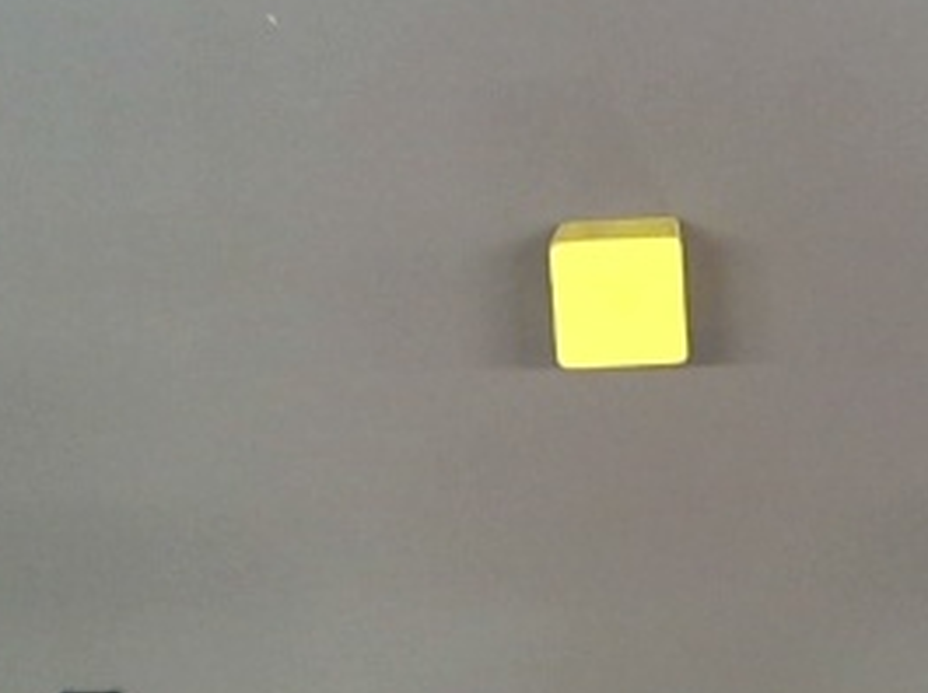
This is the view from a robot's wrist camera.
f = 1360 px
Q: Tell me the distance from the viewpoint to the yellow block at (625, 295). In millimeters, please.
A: The depth is 510 mm.
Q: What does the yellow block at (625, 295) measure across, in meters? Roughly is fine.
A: The yellow block at (625, 295): about 0.05 m.
